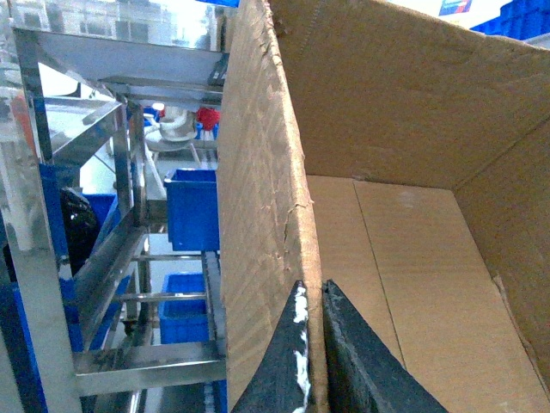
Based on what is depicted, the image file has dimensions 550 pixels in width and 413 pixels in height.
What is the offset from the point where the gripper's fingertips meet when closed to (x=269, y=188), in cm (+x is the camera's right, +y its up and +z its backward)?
(-1.4, 3.3, -3.8)

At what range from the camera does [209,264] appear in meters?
0.811

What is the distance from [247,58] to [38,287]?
12.94 inches

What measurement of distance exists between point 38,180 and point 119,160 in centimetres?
81.9

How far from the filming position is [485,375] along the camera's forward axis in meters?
0.314

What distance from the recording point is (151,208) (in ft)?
3.806

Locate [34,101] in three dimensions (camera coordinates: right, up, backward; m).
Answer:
(-0.235, 0.107, -0.326)

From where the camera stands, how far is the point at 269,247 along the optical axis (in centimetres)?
13.5

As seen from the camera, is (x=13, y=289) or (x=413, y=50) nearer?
(x=413, y=50)

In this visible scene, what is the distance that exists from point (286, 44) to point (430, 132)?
17.8cm

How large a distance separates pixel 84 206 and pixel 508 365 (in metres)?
1.111

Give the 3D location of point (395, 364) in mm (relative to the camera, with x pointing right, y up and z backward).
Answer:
(22, -30, -69)

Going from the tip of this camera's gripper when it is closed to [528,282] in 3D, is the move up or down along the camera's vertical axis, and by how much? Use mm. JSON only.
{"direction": "down", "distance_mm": 47}

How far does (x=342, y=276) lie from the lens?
0.331m

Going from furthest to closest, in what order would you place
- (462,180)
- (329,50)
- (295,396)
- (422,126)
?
1. (462,180)
2. (422,126)
3. (329,50)
4. (295,396)

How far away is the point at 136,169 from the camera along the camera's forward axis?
43.74 inches

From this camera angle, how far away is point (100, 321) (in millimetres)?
556

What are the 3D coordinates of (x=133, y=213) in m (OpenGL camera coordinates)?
(-0.481, 0.001, -1.110)

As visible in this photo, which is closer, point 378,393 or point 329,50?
point 378,393

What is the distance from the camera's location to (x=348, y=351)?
7.2 cm

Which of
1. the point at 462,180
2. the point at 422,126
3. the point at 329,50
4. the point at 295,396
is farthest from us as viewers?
the point at 462,180

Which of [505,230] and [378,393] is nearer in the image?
[378,393]

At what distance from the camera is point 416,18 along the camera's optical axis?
0.246 meters

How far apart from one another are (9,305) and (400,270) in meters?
0.431

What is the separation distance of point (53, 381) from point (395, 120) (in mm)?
483

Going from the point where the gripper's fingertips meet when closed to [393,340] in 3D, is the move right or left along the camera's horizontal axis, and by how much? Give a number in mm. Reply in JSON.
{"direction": "right", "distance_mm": 88}

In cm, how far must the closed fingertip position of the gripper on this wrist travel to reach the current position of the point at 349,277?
24.1
